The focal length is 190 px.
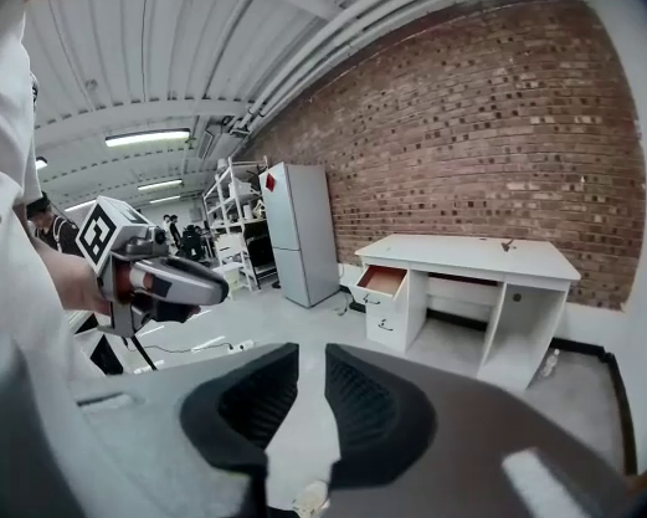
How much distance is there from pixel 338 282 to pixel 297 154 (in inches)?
68.83

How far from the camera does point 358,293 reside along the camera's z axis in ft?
3.824

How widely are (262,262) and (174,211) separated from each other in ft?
12.910

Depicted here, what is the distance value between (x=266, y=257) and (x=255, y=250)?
226 millimetres

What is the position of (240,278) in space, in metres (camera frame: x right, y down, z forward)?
(-1.397, 0.346, 2.989)

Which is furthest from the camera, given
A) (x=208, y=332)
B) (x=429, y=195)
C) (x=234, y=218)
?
(x=234, y=218)

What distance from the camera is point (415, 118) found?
3.893ft

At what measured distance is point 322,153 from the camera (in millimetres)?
1967

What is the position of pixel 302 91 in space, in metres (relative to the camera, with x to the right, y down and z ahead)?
(-0.229, -2.081, 1.839)

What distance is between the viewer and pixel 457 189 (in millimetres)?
1171

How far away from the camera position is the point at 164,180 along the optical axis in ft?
13.273

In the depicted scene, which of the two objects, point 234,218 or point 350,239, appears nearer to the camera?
point 350,239

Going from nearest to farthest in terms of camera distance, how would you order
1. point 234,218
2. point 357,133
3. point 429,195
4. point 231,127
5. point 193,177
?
point 429,195 → point 357,133 → point 231,127 → point 234,218 → point 193,177

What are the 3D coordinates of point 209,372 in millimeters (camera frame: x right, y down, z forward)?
(-48, 49, 66)

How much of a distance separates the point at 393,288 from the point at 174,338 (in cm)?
221.4

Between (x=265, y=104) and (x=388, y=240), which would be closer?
(x=388, y=240)

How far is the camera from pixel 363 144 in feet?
5.216

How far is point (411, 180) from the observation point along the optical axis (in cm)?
140.1

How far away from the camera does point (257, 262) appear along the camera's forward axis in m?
2.733

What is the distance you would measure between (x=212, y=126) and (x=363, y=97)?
2623mm

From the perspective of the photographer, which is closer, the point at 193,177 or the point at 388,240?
the point at 388,240

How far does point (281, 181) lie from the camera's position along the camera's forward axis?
5.494 ft

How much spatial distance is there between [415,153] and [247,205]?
8.133ft
